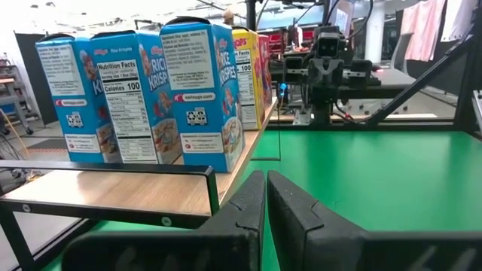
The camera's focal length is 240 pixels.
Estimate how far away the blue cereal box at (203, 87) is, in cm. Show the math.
True size ~ 11.9 cm
Edge pixels: (193, 17), (216, 170)
Size in pixels = sqrt((216 - 193)**2 + (170 - 17)**2) = 155 px
Depth = focal length * true size / size in pixels = 240 * 11.9 / 155 = 18.4 cm
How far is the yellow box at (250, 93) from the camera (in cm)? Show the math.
True size ~ 11.8 cm
Edge pixels: (244, 28), (254, 129)
Size in pixels = sqrt((254 - 244)**2 + (129 - 28)**2) = 101 px
Depth = focal length * true size / size in pixels = 240 * 11.8 / 101 = 28.0 cm
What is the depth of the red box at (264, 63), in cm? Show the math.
True size ~ 11.5 cm
Edge pixels: (263, 35), (267, 106)
Size in pixels = sqrt((267 - 263)**2 + (106 - 35)**2) = 71 px
Depth = focal length * true size / size in pixels = 240 * 11.5 / 71 = 38.9 cm
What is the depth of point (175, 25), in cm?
17.3
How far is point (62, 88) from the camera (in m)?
0.20
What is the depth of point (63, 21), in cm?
448.5
